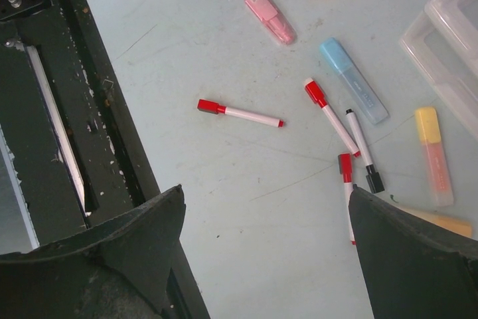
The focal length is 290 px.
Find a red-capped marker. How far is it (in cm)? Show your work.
Location: (209, 106)
Edges: (198, 104), (283, 123)
Size in the image = √((283 − 198)² + (123 − 104)²) = 87 px
Real size ≈ 10.6 cm
Depth = focal length × real size ÷ size in the image = 290 × 10.6 ÷ 87 = 35.3 cm
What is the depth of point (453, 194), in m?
0.338
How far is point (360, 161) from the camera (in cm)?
34.4
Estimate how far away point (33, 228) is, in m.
0.337
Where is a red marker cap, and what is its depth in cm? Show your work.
Location: (346, 163)
Edges: (344, 153), (348, 182)
Size in the image = √((348 − 344)² + (182 − 153)²) = 29 px
Real size ≈ 3.4 cm
Depth = focal length × real size ÷ size in the image = 290 × 3.4 ÷ 29 = 34.0 cm
